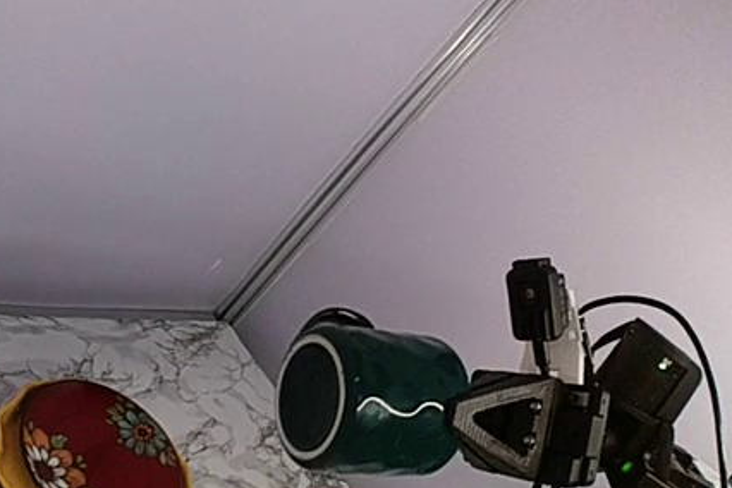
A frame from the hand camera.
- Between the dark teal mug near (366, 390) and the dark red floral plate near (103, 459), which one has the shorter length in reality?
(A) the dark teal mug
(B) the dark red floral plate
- (A) the dark teal mug
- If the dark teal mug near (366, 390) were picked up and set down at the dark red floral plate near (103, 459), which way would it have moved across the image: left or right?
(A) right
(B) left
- (B) left
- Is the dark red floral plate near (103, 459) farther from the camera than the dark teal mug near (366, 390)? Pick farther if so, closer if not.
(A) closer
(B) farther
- (B) farther
